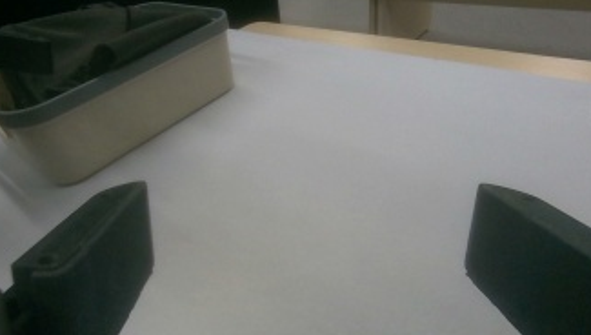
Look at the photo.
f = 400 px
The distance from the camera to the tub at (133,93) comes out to 38.7 centimetres.
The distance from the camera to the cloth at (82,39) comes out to 42.0 centimetres.
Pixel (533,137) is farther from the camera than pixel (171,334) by 11.8 centimetres.
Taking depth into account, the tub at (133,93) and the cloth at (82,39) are 10.3 centimetres apart.
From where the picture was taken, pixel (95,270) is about 6.6 centimetres away.
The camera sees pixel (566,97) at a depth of 40.1 centimetres.
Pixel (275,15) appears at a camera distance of 148.8 centimetres.
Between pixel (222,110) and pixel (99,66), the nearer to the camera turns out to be pixel (99,66).
